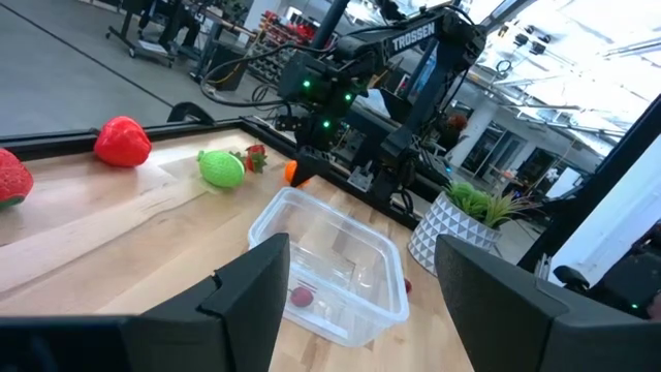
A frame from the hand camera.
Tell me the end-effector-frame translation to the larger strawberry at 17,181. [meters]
It's 0.30 meters to the left, 0.04 meters down and 0.19 meters forward.
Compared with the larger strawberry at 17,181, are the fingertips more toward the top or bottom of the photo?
The fingertips are closer to the bottom edge than the larger strawberry at 17,181.
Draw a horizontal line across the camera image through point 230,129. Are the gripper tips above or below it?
The gripper tips appear below point 230,129 in the camera image.
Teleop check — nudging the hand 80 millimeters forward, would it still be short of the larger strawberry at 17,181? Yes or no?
Yes.
